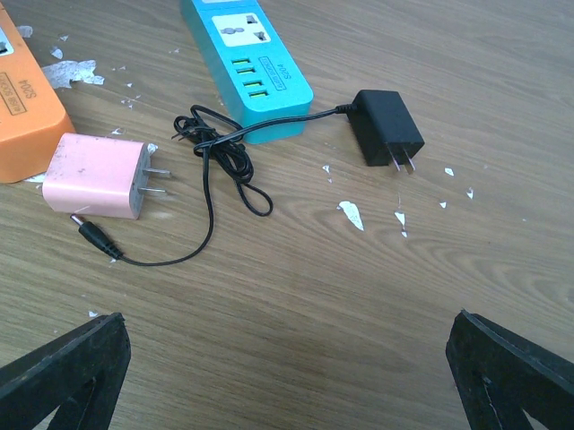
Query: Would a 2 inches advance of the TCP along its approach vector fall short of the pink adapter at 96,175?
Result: Yes.
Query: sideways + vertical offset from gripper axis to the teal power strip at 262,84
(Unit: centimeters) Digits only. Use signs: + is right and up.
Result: [-1.8, 4.8]
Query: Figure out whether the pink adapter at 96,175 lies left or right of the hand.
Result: left
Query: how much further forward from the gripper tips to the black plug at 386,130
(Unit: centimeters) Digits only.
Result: 16.2
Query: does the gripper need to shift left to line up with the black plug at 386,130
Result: No.
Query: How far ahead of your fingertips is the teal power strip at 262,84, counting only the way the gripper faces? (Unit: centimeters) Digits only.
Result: 17.1
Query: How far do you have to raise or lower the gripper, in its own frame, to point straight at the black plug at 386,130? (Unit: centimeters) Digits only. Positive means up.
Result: 2.1
